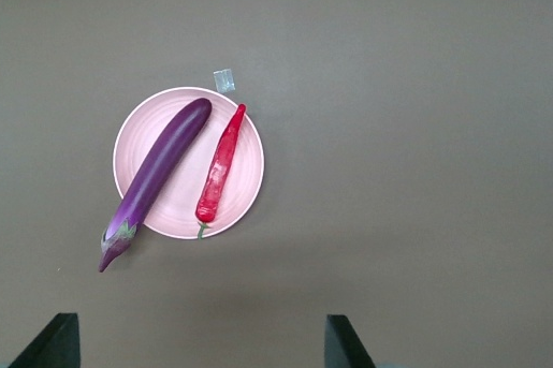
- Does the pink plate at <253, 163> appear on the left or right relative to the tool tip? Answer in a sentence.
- To center on the pink plate at <253, 163>, the arm must translate right.
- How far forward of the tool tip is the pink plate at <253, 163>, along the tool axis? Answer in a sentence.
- In the pointing direction, the distance still to close between the jaws and the pink plate at <253, 163> is 37.8 cm.
